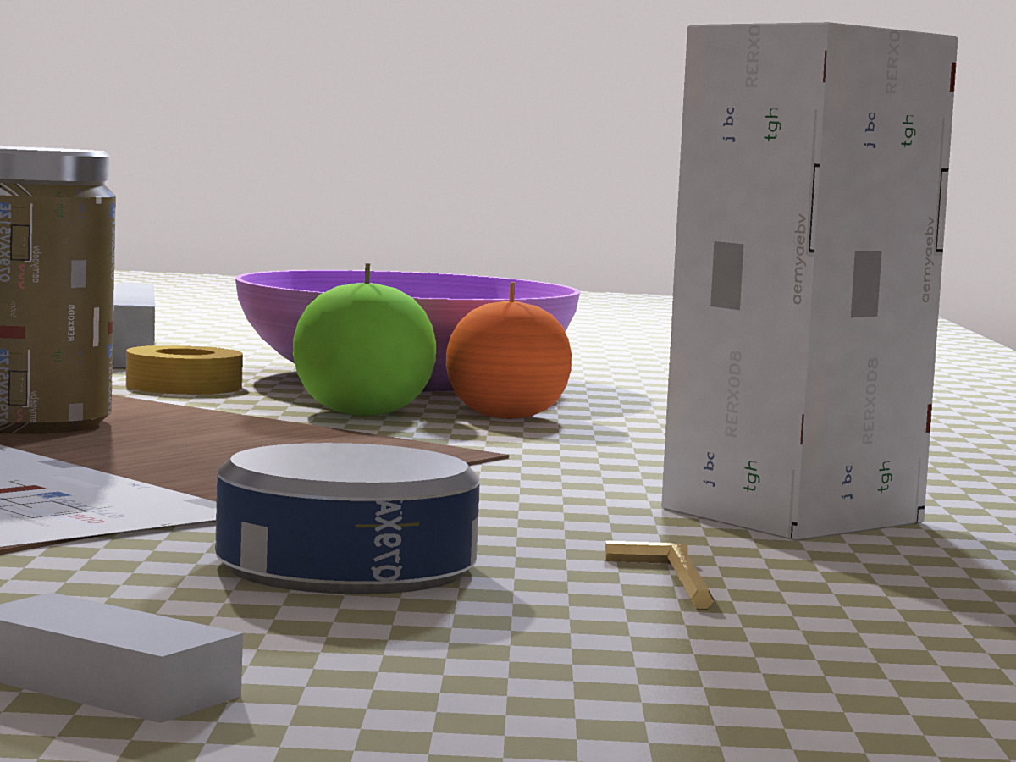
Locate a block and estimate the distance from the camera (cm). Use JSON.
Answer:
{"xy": [118, 657], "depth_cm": 48.5}

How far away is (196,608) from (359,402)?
0.397 metres

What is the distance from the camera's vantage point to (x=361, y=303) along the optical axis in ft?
3.222

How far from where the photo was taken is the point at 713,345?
763mm

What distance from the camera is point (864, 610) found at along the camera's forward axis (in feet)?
2.065

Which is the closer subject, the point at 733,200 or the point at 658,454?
the point at 733,200

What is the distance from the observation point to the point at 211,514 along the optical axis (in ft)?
2.387

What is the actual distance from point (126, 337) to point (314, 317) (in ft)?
0.676

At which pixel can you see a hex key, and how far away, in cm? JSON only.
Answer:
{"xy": [664, 556], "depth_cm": 68.5}

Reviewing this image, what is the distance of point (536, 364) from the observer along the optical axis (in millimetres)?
993

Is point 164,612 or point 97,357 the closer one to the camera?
point 164,612

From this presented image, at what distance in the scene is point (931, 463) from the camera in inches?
36.84

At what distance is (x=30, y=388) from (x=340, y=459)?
0.276 m

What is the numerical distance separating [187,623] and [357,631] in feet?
0.252

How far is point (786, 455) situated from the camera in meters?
0.737

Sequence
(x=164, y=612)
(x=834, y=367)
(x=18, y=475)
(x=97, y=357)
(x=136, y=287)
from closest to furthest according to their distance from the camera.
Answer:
(x=164, y=612) < (x=834, y=367) < (x=18, y=475) < (x=97, y=357) < (x=136, y=287)

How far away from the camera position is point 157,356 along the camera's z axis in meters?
1.061

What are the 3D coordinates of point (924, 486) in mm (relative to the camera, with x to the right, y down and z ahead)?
(162, 41, 781)

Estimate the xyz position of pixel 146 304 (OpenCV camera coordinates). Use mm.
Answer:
(-209, -44, 1162)
